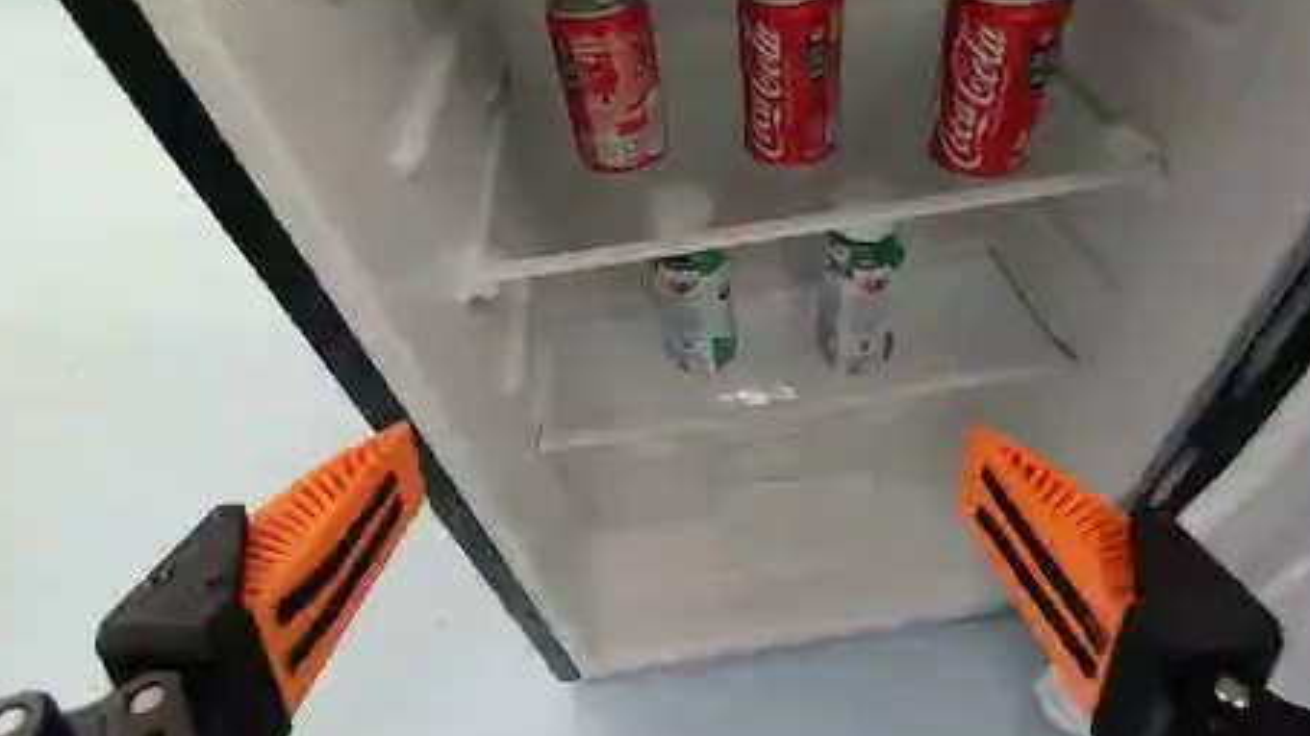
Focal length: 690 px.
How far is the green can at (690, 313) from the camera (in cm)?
49.8
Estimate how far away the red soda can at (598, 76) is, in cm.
39.8
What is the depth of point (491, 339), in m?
0.42
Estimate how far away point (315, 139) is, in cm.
25.4
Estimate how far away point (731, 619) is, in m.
0.58
